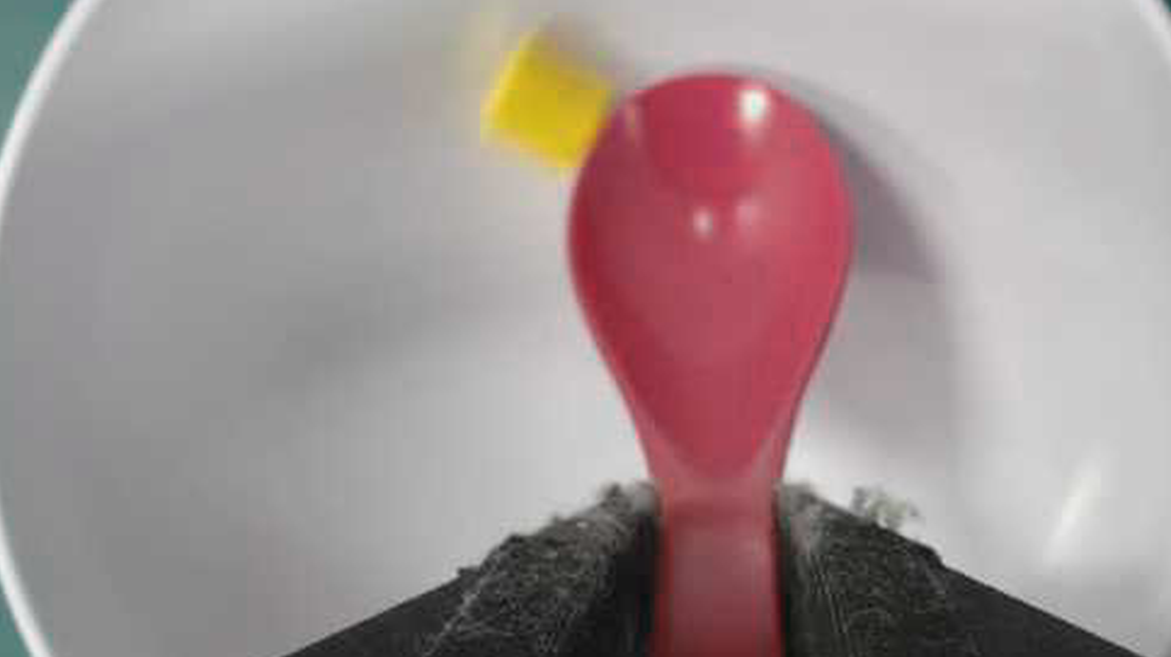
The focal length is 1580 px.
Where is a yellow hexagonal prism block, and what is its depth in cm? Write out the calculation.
Pixel: (546, 100)
Opposite edges: (521, 151), (573, 52)
Size in pixels = sqrt((573 - 521)^2 + (151 - 52)^2) = 112 px
Physical size ≈ 1.7 cm
Depth = focal length * physical size / size in pixels = 1580 * 1.7 / 112 = 24.0 cm
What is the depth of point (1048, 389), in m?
0.217
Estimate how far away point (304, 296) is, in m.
0.232
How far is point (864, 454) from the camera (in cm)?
23.9
